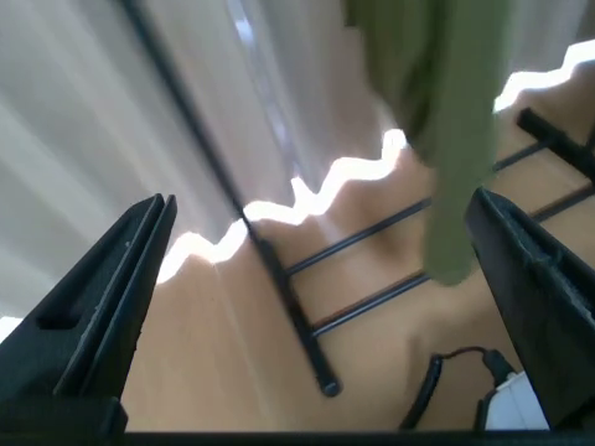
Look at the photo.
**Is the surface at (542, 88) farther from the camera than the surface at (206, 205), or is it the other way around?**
The surface at (542, 88)

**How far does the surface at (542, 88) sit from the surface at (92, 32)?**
102.2 centimeters

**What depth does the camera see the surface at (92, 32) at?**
53.6 centimeters

